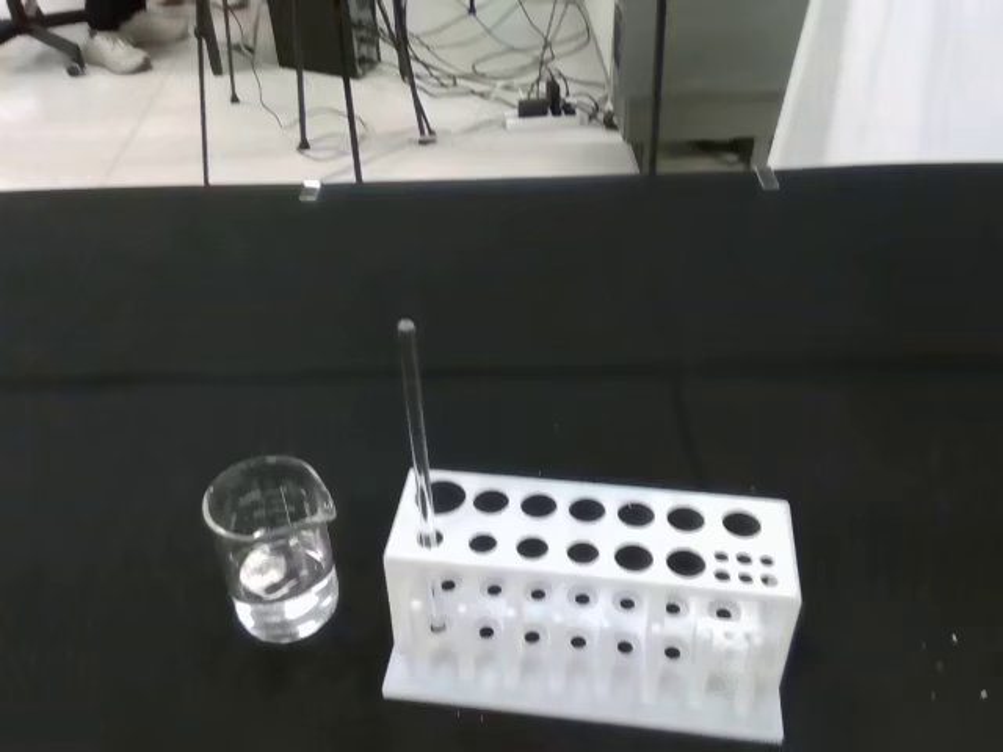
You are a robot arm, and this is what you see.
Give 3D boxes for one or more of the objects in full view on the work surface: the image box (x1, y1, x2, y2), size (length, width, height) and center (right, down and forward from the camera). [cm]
- glass beaker: [202, 456, 339, 642], [7.0, 6.7, 9.8], [-13.7, 10.8, 59.0] cm

